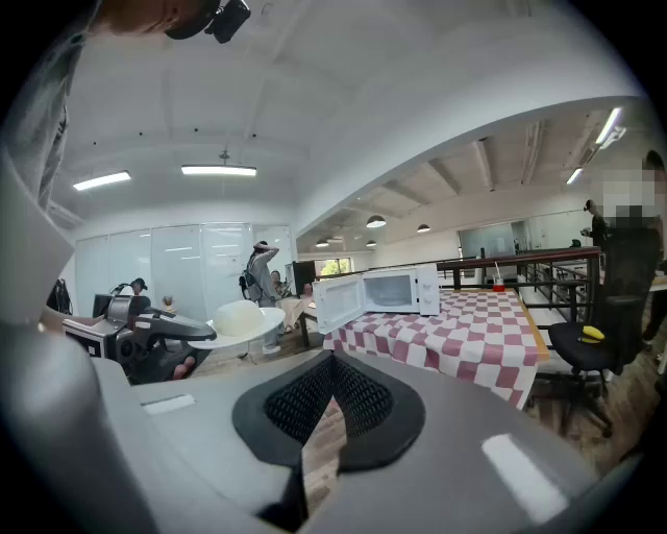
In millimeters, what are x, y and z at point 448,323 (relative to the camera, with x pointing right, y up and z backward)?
(515, -239, -596)

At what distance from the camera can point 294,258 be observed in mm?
3949

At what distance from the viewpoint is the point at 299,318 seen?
7.425 ft

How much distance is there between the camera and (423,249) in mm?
5572

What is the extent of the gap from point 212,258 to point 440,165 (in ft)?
20.184

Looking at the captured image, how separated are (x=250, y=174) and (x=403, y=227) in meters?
5.745

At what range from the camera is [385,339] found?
0.658 meters

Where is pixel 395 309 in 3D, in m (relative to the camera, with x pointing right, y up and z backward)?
(0.361, -0.227, -0.873)

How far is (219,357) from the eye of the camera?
1930 millimetres

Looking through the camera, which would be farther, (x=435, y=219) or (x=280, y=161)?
(x=435, y=219)

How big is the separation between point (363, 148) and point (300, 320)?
8.930 feet

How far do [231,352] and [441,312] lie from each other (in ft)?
9.293

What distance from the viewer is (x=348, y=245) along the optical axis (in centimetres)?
653.8

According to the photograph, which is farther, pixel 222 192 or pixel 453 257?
pixel 453 257

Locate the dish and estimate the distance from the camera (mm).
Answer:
(245, 316), 212 mm

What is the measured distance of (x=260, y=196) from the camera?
341.0 centimetres

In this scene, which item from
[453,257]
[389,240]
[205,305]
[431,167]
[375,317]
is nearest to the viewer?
[375,317]

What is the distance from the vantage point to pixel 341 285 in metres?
0.839
